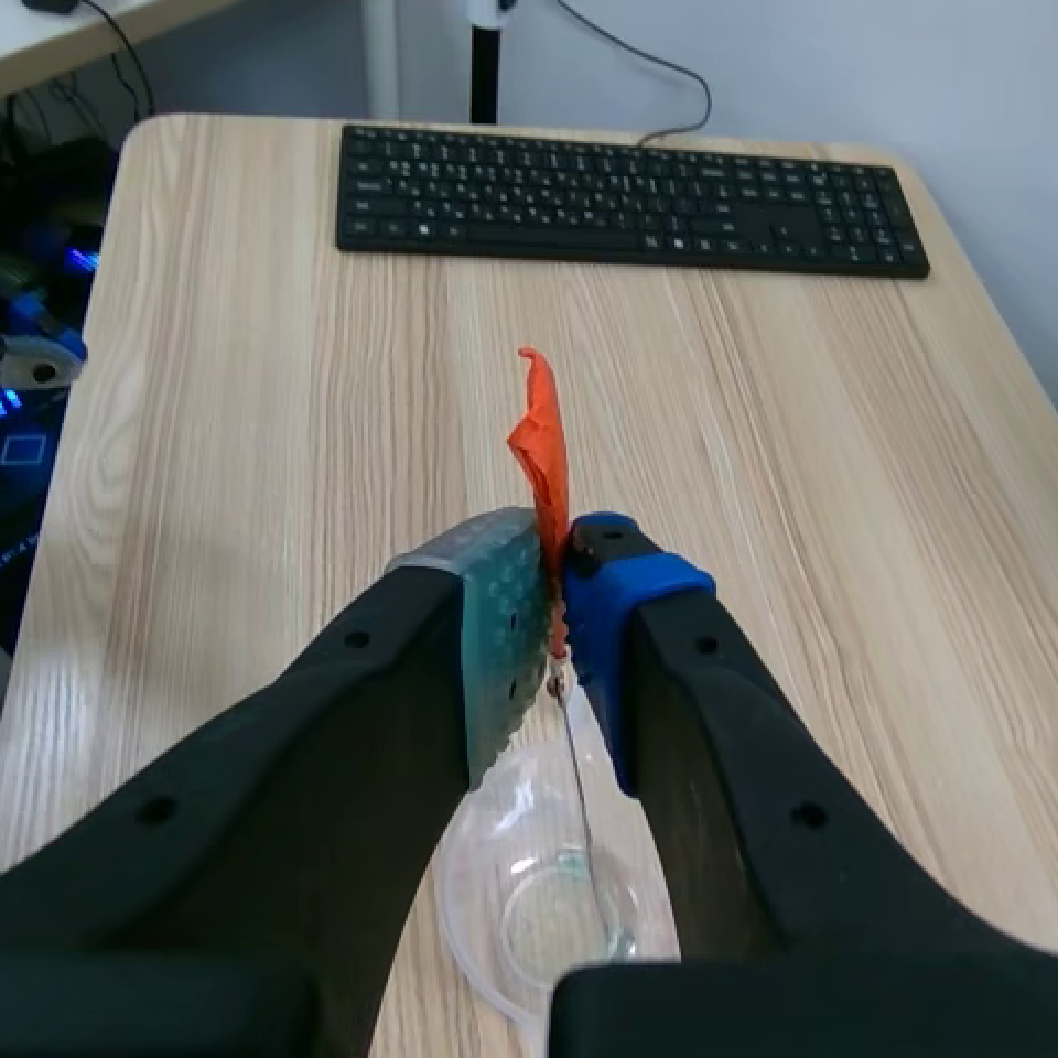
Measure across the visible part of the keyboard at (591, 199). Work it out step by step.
Real span: about 41.0 cm
Opposite edges: (340, 187), (910, 215)
Span in pixels = sqrt((910 - 340)^2 + (215 - 187)^2) = 571 px
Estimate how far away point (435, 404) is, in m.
0.489
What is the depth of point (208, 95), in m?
0.927
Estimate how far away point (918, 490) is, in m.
0.521
